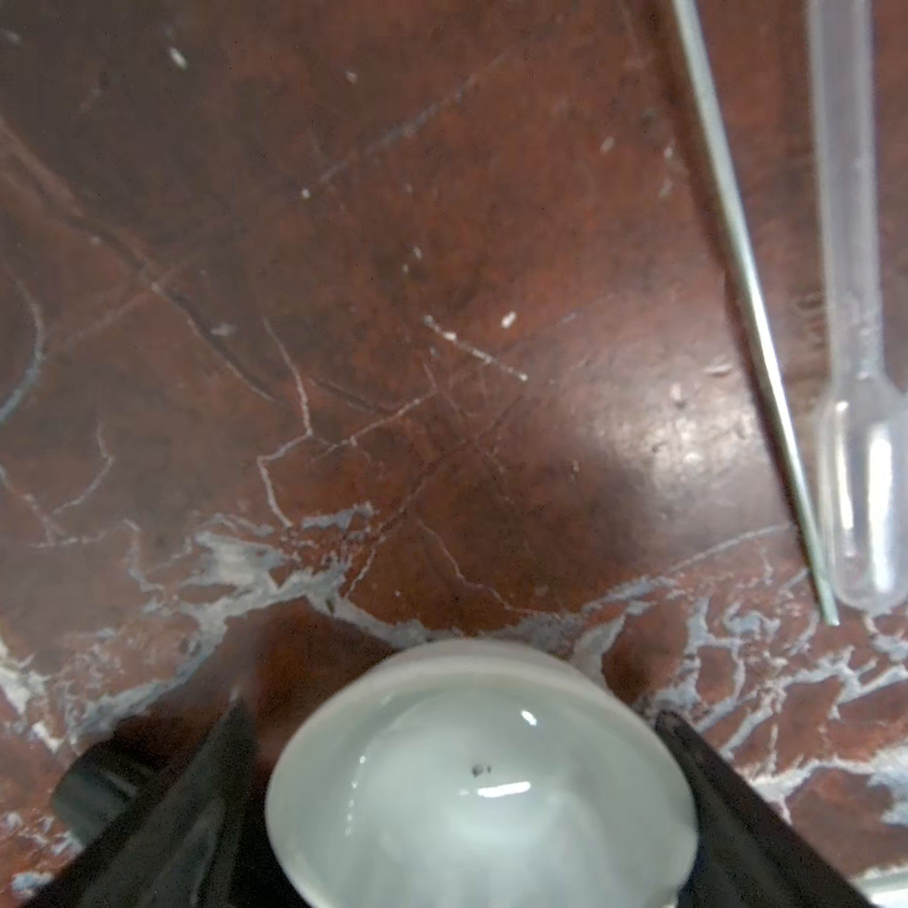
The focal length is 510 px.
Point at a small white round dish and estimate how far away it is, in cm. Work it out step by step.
Location: (477, 783)
Edges: (272, 774), (681, 774)
Size in pixels = 681 - 272 = 409 px
True size: about 6.1 cm
Distance = focal length * true size / size in pixels = 510 * 6.1 / 409 = 7.6 cm
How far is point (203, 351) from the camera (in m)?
0.08
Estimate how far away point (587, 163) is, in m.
0.07
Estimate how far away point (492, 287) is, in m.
0.08
